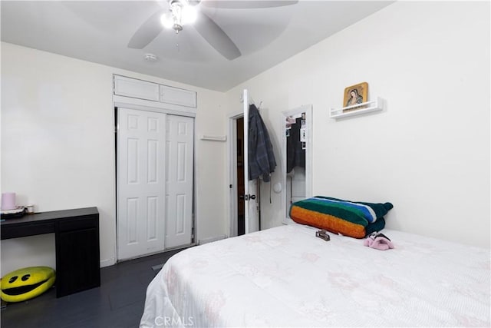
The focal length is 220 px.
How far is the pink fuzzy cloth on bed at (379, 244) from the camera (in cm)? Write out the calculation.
Edges: (364, 241), (394, 246)
Actual size: about 17.3 cm
Apparent size = sqrt((394 - 364)^2 + (246 - 241)^2) = 30 px
Distance from the camera = focal length * actual size / apparent size = 220 * 17.3 / 30 = 126.9 cm
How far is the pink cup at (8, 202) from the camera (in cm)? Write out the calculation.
Edges: (8, 192), (8, 210)
Actual size: about 16.8 cm
Apparent size = 210 - 192 = 18 px
Distance from the camera = focal length * actual size / apparent size = 220 * 16.8 / 18 = 205.3 cm
